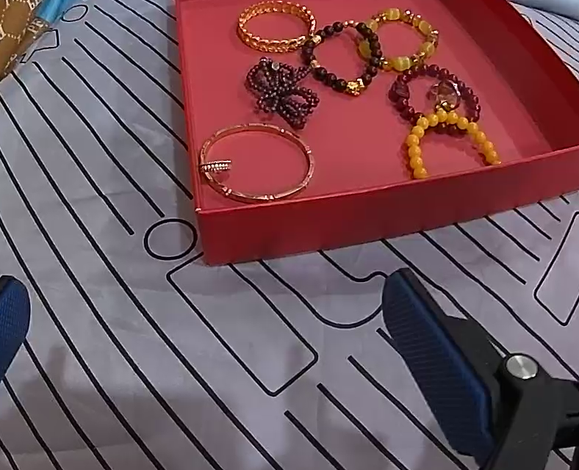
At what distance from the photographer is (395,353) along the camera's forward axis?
0.20m

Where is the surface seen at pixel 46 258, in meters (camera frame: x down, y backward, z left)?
(0.016, -0.204, 0.120)

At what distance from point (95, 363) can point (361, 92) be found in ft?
0.73

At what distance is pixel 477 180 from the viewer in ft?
0.64

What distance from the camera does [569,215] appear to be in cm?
24.4

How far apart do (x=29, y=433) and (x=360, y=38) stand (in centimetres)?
31.6

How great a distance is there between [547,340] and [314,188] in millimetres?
152

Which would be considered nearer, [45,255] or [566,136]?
[45,255]

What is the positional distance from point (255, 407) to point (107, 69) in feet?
0.77

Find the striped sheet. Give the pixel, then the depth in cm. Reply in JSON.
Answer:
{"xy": [128, 438], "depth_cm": 17.0}

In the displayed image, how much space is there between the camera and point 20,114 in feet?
0.81

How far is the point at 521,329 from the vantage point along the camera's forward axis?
207 mm

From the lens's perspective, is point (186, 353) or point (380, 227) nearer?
point (186, 353)

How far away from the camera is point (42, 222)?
0.699 ft

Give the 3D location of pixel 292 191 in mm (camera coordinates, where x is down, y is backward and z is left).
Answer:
(-22, -233, -2)

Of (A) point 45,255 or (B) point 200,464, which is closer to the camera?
(B) point 200,464

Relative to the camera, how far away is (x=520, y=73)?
28.2cm

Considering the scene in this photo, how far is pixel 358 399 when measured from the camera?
0.19 meters
